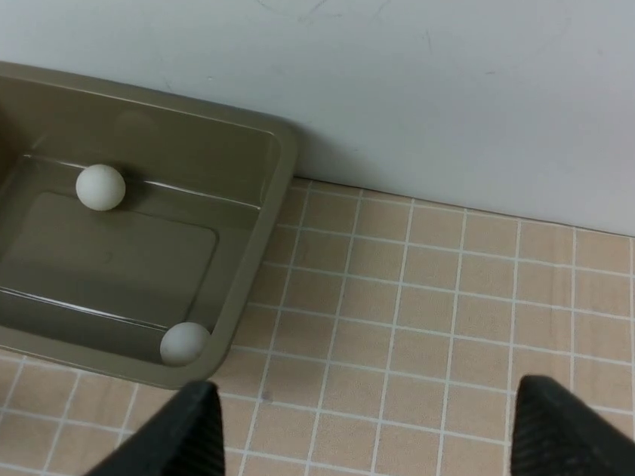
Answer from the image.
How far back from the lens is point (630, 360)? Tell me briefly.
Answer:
Along the camera's viewing axis, point (630, 360) is 53.3 cm out.
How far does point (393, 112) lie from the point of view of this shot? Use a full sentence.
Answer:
From the viewpoint of this photo, point (393, 112) is 53.1 cm away.
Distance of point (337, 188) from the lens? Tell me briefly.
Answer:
Point (337, 188) appears at a camera distance of 62.5 cm.
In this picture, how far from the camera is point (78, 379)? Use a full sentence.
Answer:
In this image, the depth of point (78, 379) is roughly 54.8 cm.
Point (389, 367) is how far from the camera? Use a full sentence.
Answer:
The distance from the camera to point (389, 367) comes out to 54.0 cm.
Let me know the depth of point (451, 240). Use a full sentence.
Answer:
Relative to the camera, point (451, 240) sits at a depth of 59.4 cm.
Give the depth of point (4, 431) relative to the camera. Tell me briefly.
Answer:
Point (4, 431) has a depth from the camera of 53.0 cm.
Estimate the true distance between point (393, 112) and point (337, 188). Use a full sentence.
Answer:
Measured point to point, point (393, 112) and point (337, 188) are 11.5 cm apart.
